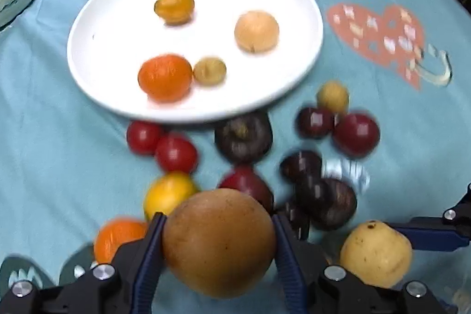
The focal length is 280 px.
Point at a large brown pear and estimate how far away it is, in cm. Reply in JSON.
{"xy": [219, 241], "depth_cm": 9.5}
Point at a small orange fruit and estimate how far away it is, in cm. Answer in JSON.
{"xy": [175, 7], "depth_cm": 25.6}
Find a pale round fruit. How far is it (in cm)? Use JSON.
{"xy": [256, 31], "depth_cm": 23.9}
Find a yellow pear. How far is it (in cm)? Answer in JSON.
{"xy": [375, 253], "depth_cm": 11.4}
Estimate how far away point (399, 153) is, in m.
0.219
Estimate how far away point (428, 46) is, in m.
0.275
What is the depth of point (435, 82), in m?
0.252
